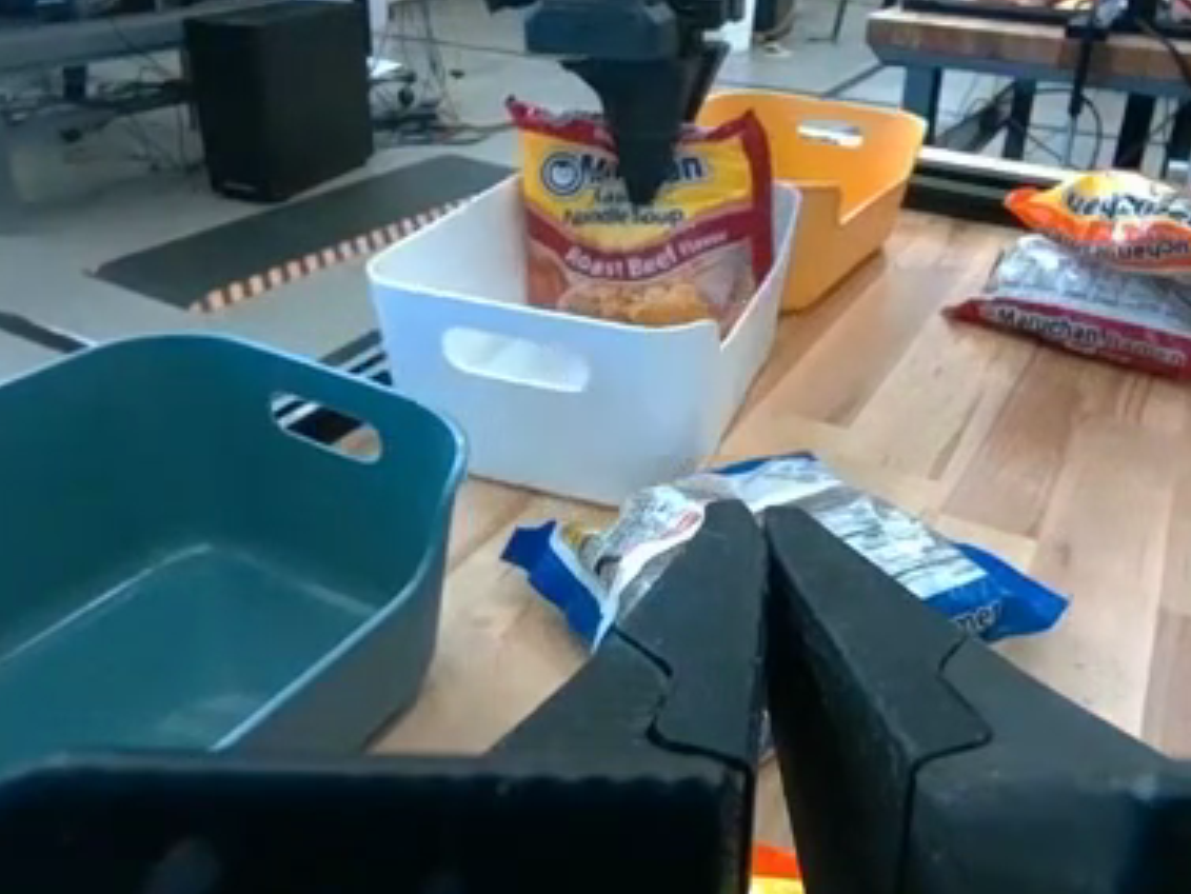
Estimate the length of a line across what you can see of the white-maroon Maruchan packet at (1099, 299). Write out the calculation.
Physical span ≈ 4.6 cm
Edges: (1085, 355), (1108, 270)
Apparent span = sqrt((1108 - 1085)^2 + (355 - 270)^2) = 88 px
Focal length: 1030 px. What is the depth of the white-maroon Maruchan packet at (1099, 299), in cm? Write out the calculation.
Depth = focal length * physical span / apparent span = 1030 * 4.6 / 88 = 53.8 cm
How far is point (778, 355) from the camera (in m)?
0.524
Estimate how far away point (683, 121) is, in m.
0.433
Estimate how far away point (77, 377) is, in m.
0.318
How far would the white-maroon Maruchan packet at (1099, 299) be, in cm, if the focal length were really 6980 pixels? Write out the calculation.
Depth = focal length * physical span / apparent span = 6980 * 4.6 / 88 = 364.9 cm
